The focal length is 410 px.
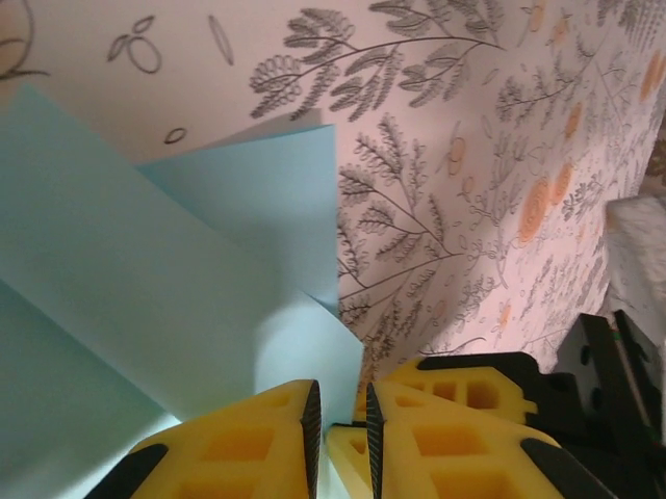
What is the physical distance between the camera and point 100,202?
65 mm

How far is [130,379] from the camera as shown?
78 millimetres

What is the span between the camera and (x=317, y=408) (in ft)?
0.293

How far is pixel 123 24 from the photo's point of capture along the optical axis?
6.2 cm

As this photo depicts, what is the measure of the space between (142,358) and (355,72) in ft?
0.262

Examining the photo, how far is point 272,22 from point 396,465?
0.082 meters

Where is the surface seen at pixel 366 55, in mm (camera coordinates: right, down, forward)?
(8, -48, 100)

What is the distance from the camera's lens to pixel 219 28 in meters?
0.073

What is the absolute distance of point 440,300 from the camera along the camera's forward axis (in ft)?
0.576

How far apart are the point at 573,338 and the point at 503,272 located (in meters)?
0.086

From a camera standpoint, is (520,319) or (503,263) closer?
(503,263)

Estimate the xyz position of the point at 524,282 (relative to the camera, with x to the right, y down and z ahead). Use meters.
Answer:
(0.120, 0.020, 0.257)

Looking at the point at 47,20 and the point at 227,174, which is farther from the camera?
the point at 227,174

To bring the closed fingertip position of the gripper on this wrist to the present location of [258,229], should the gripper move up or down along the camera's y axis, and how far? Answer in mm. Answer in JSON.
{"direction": "up", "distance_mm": 39}

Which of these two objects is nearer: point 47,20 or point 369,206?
point 47,20

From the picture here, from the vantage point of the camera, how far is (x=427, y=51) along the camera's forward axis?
0.383 feet

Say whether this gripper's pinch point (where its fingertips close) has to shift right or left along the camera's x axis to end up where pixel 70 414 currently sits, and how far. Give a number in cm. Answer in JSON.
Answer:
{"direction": "left", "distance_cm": 5.2}

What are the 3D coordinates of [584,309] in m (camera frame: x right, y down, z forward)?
(0.283, 0.068, 0.459)

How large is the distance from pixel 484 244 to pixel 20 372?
6.96 inches

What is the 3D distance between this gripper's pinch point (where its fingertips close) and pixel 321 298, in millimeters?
31

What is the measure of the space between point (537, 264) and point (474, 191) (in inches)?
5.12

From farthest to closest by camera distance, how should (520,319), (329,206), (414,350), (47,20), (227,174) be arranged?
1. (520,319)
2. (414,350)
3. (329,206)
4. (227,174)
5. (47,20)

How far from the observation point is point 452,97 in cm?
13.3

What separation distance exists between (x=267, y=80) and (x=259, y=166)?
1.8cm

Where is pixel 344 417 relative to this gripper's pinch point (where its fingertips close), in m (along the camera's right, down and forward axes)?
(0.001, 0.020, 0.038)

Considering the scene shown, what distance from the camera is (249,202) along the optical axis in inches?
3.50

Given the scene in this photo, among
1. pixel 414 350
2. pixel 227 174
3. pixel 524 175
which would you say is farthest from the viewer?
pixel 524 175
